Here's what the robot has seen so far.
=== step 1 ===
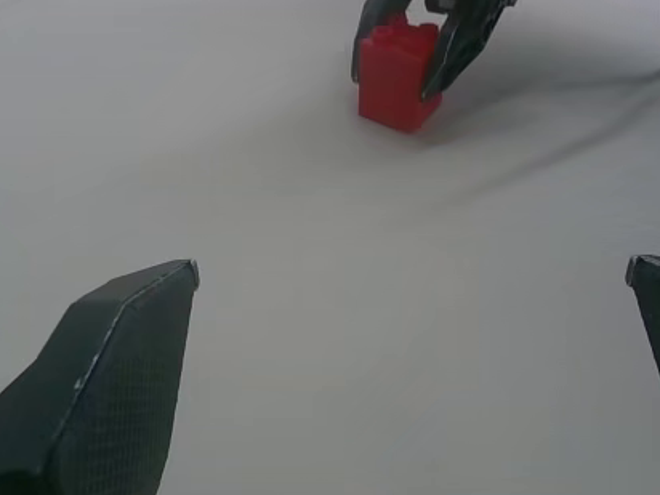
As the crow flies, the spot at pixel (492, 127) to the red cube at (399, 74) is 5.7 centimeters.
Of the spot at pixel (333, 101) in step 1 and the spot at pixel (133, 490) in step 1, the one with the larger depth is the spot at pixel (333, 101) in step 1.
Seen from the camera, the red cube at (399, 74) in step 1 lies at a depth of 27.2 centimeters.
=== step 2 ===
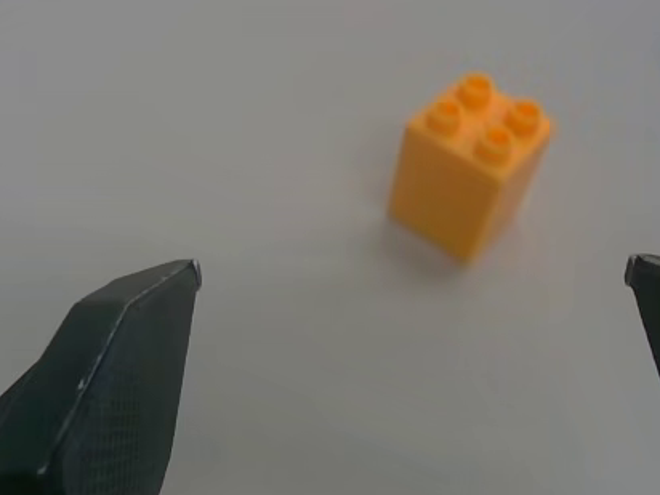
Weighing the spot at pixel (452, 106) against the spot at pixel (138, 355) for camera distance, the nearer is the spot at pixel (138, 355).
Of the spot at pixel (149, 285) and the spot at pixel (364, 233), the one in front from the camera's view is the spot at pixel (149, 285).
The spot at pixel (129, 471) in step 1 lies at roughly 7.1 centimeters from the camera.
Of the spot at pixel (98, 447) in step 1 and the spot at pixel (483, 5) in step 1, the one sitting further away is the spot at pixel (483, 5) in step 1.
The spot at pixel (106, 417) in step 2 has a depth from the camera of 6.6 centimeters.
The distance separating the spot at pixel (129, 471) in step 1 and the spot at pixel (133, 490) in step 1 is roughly 0.3 centimeters.
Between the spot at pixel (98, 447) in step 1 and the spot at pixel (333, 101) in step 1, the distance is 25.4 centimeters.
